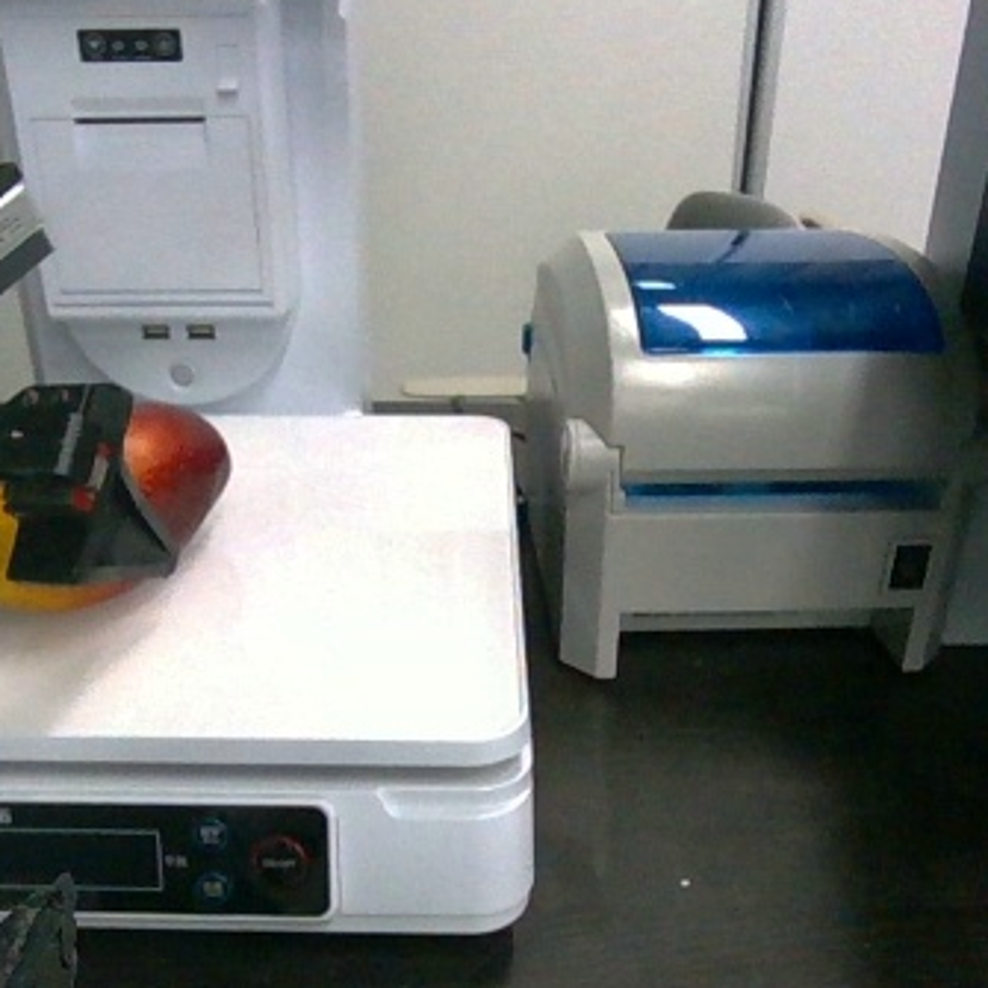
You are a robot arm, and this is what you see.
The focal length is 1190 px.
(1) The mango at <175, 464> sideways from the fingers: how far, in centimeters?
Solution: 10.8 centimeters to the left, more or less.
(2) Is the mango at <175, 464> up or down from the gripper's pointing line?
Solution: It's down.
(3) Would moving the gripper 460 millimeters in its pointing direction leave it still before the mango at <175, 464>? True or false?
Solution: false
